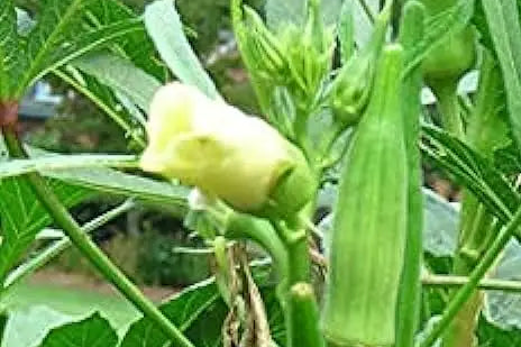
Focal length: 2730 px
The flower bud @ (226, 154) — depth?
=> Approx. 0.689 m
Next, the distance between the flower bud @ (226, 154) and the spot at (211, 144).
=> Approx. 0.006 m
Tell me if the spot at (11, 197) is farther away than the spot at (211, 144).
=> Yes
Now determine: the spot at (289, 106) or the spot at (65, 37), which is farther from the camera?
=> The spot at (65, 37)
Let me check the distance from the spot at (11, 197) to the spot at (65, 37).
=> Approx. 0.107 m
